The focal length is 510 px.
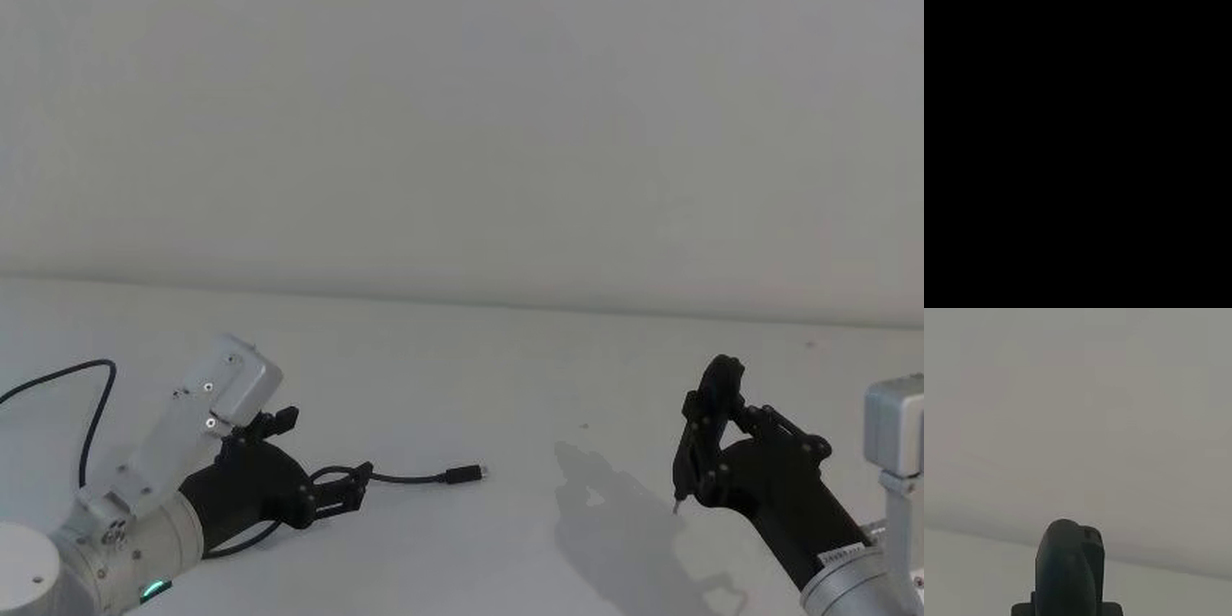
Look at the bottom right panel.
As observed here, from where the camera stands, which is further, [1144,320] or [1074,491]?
[1074,491]

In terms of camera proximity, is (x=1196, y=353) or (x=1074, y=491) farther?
(x=1074, y=491)

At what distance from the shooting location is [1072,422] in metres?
0.535

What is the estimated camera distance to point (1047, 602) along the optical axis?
14.7cm

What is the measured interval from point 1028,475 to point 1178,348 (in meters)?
0.207

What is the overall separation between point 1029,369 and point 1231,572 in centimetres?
30.5

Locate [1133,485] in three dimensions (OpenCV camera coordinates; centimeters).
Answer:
(5.7, 2.6, 54.4)

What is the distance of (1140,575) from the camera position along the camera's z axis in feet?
1.706

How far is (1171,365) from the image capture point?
492 millimetres

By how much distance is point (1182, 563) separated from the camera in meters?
0.563

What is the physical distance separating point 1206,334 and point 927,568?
1.149 ft

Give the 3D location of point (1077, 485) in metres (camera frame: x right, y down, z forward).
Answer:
(-0.001, 0.027, 0.559)

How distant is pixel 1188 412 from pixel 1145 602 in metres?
0.187

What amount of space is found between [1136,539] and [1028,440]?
0.162 metres

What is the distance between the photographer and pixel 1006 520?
0.596 meters

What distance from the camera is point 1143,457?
53.0cm

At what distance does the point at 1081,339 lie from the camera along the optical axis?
19.81 inches

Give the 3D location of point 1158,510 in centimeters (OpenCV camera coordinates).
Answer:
(8.6, 5.3, 54.8)

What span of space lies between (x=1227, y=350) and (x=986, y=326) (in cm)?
23.2

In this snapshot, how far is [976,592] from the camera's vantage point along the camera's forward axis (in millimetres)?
474
